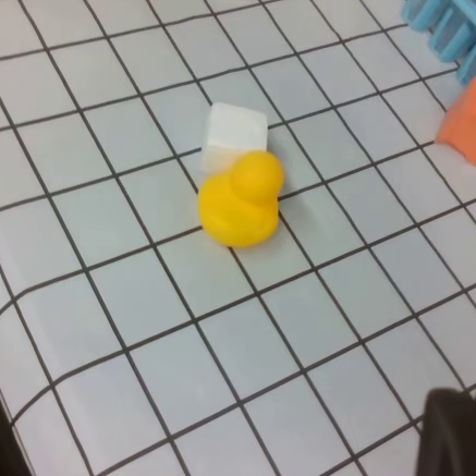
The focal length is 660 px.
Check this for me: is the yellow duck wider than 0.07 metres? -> nope
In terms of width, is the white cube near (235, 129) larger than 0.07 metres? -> nope
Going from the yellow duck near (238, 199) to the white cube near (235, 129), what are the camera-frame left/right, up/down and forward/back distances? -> left 0.000 metres, up 0.041 metres, forward 0.018 metres
